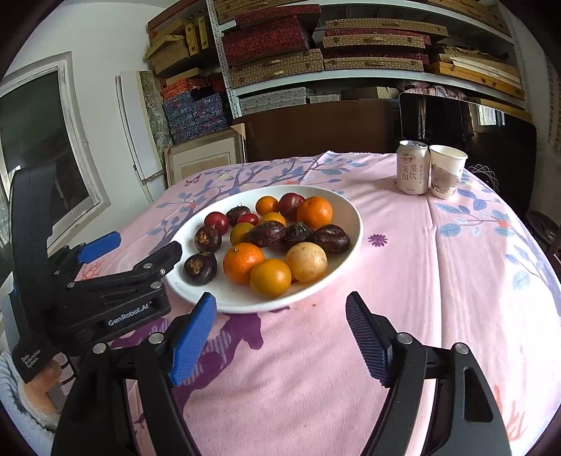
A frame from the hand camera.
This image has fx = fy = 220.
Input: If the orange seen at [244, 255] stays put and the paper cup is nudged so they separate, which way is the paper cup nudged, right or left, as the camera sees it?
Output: right
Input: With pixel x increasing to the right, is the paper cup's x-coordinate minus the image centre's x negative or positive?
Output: positive
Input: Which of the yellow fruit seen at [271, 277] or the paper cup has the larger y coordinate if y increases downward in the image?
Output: the yellow fruit
